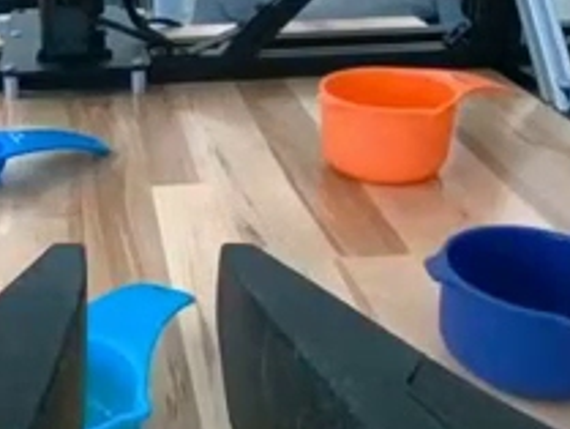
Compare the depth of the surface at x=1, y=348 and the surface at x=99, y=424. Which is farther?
The surface at x=99, y=424.
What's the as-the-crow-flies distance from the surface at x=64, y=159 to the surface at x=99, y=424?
Around 31.8 cm.
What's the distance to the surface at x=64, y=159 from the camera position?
Around 59.8 cm.
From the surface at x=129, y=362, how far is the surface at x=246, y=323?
Around 26.5 cm.
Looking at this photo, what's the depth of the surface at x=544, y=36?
Around 76.0 cm.
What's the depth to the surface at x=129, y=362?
Around 34.8 cm.
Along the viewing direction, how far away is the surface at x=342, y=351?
Around 8.1 cm.
